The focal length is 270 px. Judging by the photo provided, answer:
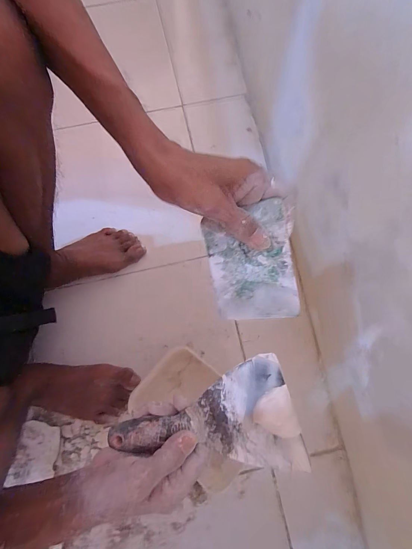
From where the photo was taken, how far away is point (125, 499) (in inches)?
9.11

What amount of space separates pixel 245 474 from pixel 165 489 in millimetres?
301

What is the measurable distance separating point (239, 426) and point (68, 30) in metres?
0.361

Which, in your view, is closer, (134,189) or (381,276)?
(381,276)

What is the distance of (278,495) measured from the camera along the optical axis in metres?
0.466

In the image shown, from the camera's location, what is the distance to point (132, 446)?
27.8cm

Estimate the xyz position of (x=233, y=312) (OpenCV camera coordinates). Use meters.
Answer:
(0.027, 0.038, 0.267)

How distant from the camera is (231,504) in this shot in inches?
17.95

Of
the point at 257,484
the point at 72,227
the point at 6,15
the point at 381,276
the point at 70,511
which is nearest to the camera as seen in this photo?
the point at 6,15

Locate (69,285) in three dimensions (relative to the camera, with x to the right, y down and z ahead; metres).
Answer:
(-0.284, 0.024, 0.559)

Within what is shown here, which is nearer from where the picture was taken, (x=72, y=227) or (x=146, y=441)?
(x=146, y=441)

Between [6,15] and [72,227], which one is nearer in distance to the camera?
[6,15]

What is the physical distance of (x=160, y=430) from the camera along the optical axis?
0.269 meters

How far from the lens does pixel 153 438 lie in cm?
26.9

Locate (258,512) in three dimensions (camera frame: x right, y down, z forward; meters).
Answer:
(0.090, 0.404, 0.455)

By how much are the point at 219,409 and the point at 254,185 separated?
21.0cm

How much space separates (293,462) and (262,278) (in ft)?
0.525

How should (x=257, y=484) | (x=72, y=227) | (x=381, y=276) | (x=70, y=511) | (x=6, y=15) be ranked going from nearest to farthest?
(x=6, y=15) → (x=70, y=511) → (x=381, y=276) → (x=257, y=484) → (x=72, y=227)

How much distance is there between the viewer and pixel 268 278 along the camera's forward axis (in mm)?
247

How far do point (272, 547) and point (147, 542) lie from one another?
0.681ft

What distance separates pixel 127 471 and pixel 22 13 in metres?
0.375

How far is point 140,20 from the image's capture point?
0.760 m

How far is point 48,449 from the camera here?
1.522ft
